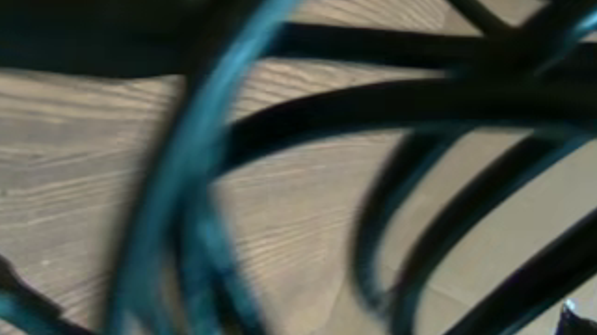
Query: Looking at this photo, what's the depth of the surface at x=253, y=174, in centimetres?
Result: Roughly 53.0 centimetres.
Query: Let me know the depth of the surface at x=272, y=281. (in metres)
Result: Depth: 0.678 metres.
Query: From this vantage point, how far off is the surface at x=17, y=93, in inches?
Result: Maybe 11.0 inches.
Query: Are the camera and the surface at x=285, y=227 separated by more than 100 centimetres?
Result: No
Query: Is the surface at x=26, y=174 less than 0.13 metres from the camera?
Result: No
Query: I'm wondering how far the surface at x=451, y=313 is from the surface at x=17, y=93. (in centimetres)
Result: The distance is about 73.3 centimetres.
